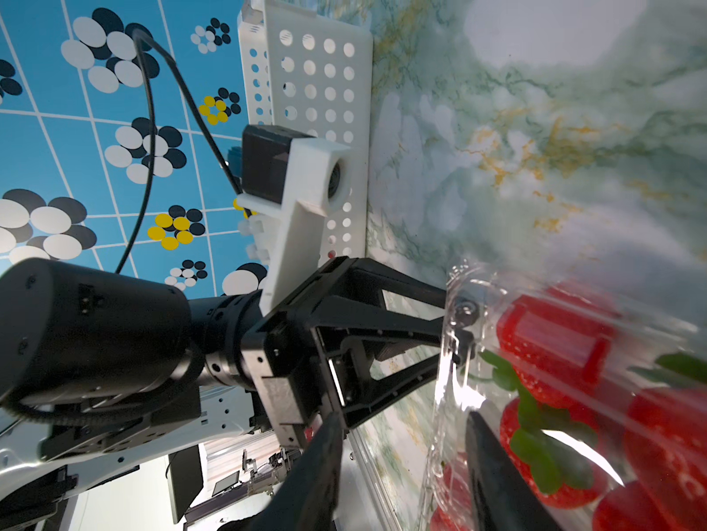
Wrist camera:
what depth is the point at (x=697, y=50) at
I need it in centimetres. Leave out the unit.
7
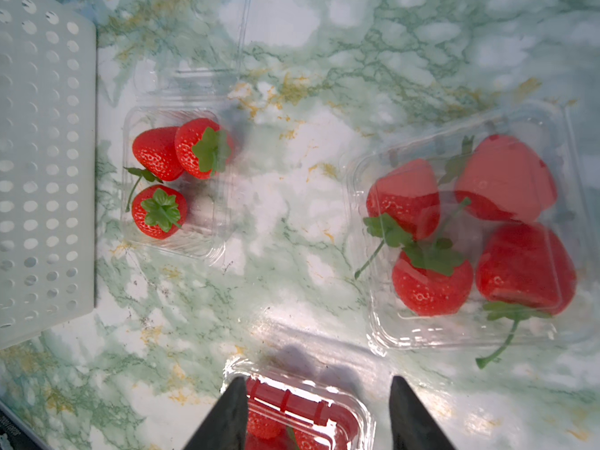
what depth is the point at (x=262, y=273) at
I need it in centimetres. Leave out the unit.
23
